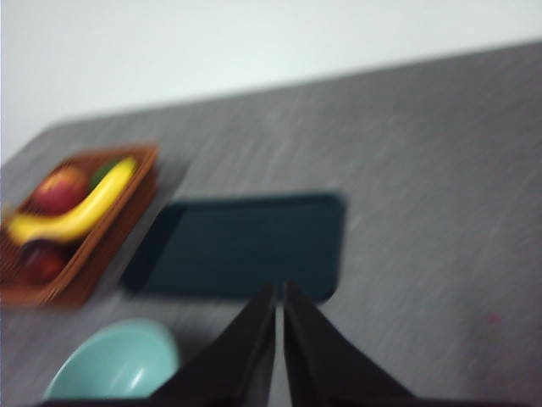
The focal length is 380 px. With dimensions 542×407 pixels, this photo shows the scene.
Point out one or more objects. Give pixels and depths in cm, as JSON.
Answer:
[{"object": "teal bowl", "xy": [114, 360], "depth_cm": 35.3}, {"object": "dark tray", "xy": [246, 246], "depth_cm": 45.6}]

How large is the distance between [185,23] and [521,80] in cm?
57.8

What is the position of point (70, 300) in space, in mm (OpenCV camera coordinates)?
(-240, 114, 445)

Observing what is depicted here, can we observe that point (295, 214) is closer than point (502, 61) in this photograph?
Yes

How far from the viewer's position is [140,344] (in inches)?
13.76

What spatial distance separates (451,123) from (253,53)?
399mm

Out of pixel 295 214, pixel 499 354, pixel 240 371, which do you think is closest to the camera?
pixel 240 371

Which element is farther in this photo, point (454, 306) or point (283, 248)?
point (283, 248)

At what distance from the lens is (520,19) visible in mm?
603

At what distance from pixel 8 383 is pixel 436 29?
30.47 inches

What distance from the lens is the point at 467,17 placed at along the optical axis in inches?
24.35

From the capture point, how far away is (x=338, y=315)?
361mm

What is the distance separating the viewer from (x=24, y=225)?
510 mm

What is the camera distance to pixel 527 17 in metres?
0.599

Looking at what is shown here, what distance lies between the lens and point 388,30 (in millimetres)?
657

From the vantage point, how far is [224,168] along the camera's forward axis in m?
0.598

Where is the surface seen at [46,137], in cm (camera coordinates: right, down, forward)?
(-55.2, -15.4, 91.5)

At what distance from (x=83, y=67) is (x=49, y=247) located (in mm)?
539
